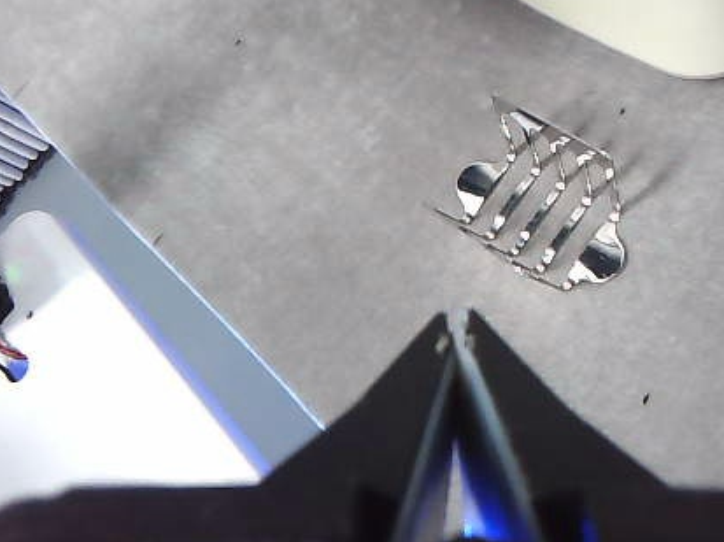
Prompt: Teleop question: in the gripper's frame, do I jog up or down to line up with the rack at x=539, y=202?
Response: Move the gripper down.

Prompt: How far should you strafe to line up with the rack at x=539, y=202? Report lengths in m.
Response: Estimate: 0.048 metres to the right.

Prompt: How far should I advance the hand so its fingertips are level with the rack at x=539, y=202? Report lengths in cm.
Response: Still 32.5 centimetres.

